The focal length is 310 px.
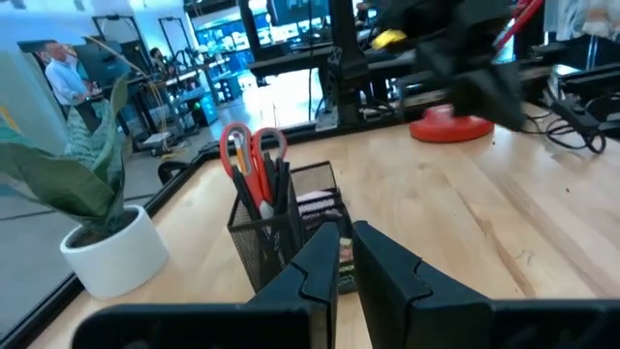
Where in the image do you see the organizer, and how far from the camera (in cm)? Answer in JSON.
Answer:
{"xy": [281, 228], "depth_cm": 27.9}

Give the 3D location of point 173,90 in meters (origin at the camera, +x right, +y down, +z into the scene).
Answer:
(-1.811, -1.137, 4.073)

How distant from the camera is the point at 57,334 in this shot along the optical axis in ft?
1.092

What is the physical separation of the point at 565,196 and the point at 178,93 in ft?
14.589

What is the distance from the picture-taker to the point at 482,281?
0.274 meters

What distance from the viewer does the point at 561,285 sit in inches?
9.95

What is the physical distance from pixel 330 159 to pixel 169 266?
1.060 ft

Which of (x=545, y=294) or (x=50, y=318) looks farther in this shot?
(x=50, y=318)

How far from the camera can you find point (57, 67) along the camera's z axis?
11.100ft

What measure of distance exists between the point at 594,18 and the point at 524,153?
3.068 metres

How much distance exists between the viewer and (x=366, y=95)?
2.277 feet

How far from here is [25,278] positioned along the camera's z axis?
2.019m

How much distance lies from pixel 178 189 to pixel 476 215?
52.6 cm

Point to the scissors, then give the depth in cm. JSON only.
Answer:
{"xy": [250, 159], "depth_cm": 30.8}

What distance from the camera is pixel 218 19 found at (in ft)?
14.382

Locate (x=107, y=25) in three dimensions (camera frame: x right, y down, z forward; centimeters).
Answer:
(-258.5, -191.2, 390.0)

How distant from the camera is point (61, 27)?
3866 mm

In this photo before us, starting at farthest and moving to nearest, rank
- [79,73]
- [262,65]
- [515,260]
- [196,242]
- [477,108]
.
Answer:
[79,73] → [262,65] → [196,242] → [477,108] → [515,260]

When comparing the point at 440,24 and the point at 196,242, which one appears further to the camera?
the point at 196,242
